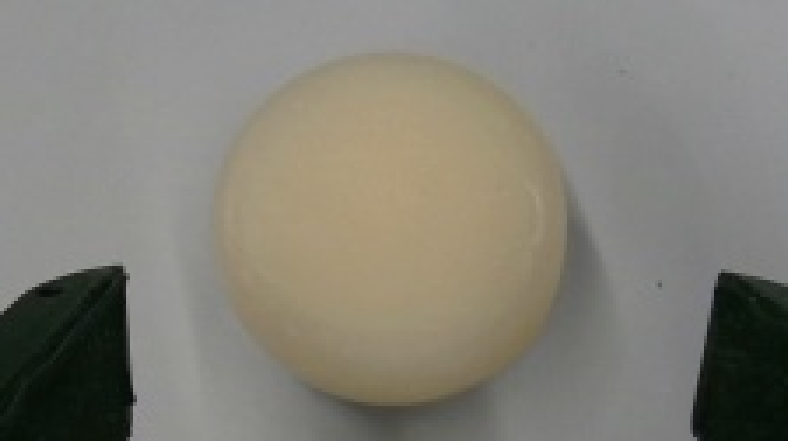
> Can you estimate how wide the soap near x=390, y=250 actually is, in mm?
~62 millimeters
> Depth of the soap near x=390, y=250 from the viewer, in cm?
~12.8 centimeters
